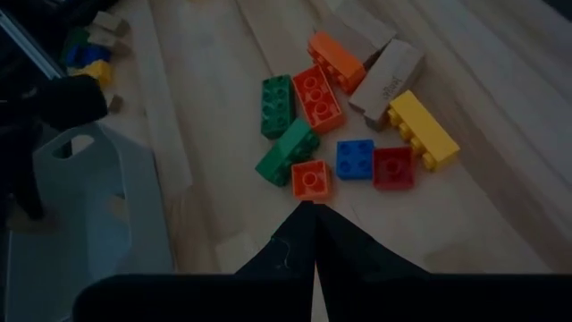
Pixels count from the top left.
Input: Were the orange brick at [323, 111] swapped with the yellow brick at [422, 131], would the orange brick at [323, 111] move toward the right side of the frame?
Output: yes
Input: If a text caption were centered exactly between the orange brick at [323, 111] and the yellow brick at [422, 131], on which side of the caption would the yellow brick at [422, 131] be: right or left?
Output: right
